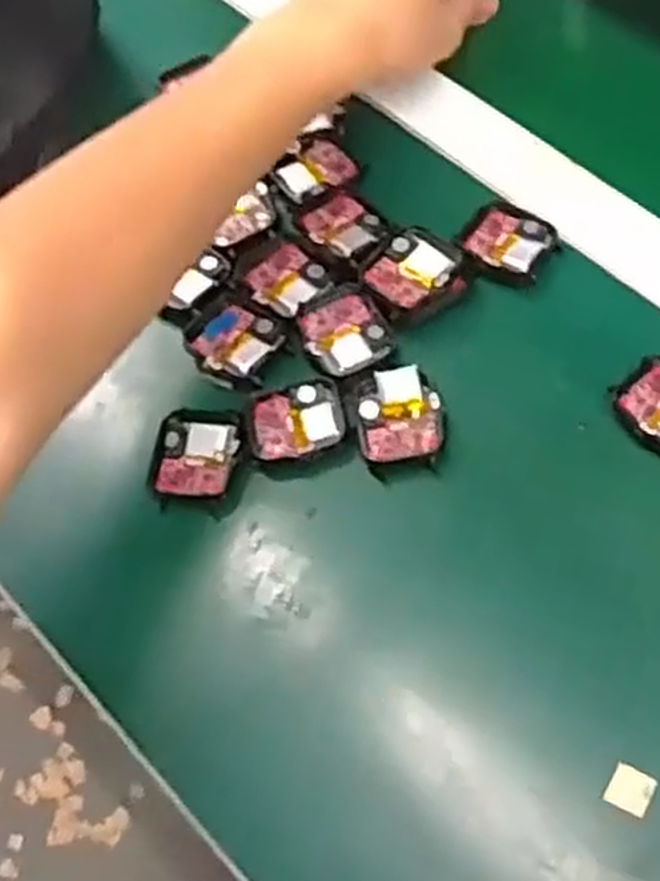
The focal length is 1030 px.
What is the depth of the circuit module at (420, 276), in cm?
48.6
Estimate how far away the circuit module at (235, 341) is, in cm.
48.2
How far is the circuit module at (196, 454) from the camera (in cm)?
45.4
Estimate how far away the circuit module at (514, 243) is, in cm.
50.1
